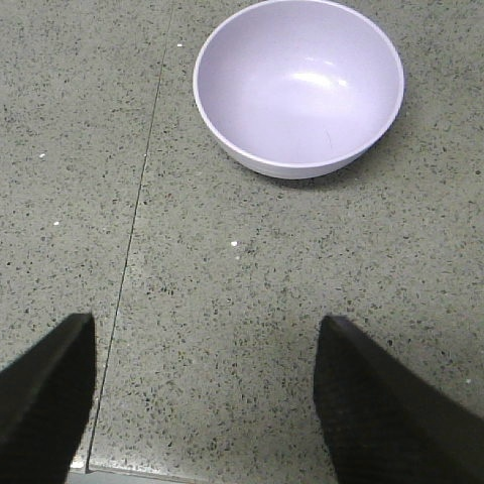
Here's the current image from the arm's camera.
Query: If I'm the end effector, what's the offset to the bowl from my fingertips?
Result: Right by 0.071 metres / up by 0.039 metres / forward by 0.290 metres.
